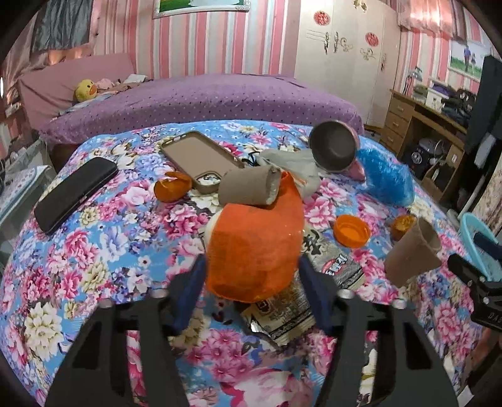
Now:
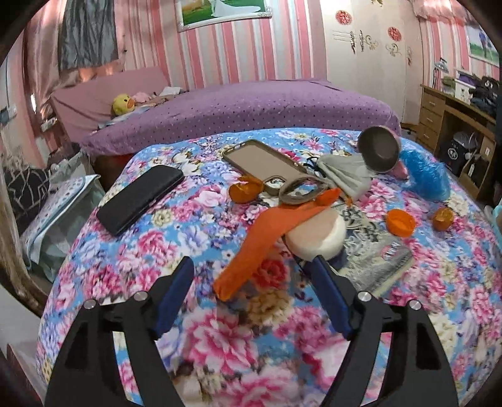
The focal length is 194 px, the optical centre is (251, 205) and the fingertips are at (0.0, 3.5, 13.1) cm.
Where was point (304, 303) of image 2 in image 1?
[222, 325]
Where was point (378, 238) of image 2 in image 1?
[320, 250]
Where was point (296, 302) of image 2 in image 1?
[213, 323]
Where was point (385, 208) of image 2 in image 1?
[334, 213]
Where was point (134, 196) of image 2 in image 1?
[66, 191]
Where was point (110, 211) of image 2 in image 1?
[45, 207]
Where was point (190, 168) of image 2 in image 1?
[125, 162]
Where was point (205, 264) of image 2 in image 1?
[121, 270]
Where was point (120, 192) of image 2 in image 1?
[57, 186]
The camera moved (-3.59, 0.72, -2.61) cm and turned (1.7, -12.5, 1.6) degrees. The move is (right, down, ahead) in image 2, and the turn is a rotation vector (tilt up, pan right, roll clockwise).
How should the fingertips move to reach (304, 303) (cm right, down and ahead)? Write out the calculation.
Same point in image 1: (222, 325)
Lens distortion: too large to triangulate
Estimated depth ≈ 14.0 cm
Right of the camera ≈ 4.3 cm
Down from the camera ≈ 8.0 cm
From the fingertips = (right, down, depth) - fingertips = (4.3, 8.0, 14.0) - (0.0, 3.5, 13.1) = (4.3, 4.5, 0.9) cm
Is that point where the fingertips would close? no
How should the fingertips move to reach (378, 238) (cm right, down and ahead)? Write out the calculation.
Same point in image 1: (320, 250)
Lens distortion: too large to triangulate
Estimated depth ≈ 16.2 cm
Right of the camera ≈ 12.7 cm
Down from the camera ≈ 3.3 cm
From the fingertips = (right, down, depth) - fingertips = (12.7, 3.3, 16.2) - (0.0, 3.5, 13.1) = (12.7, -0.2, 3.1) cm
Is that point where the fingertips would close? no
